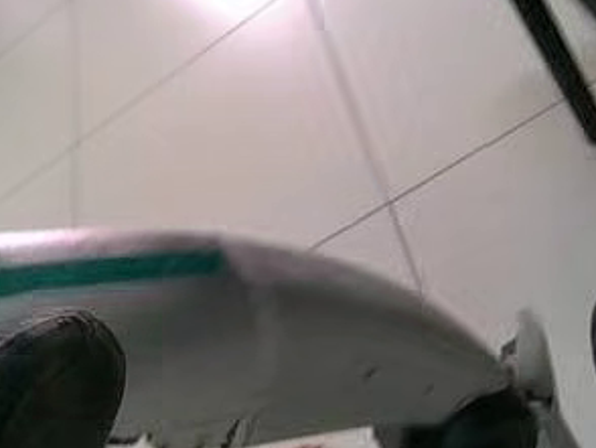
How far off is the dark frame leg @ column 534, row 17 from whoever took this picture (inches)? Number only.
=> 29.6
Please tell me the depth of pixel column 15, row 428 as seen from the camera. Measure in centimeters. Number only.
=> 7.4
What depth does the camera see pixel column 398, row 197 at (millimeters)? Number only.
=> 1009
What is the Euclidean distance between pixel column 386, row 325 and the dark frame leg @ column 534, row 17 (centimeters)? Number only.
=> 47.9
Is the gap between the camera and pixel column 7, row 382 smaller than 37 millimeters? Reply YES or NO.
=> NO.
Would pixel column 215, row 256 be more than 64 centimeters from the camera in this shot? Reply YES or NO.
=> NO.
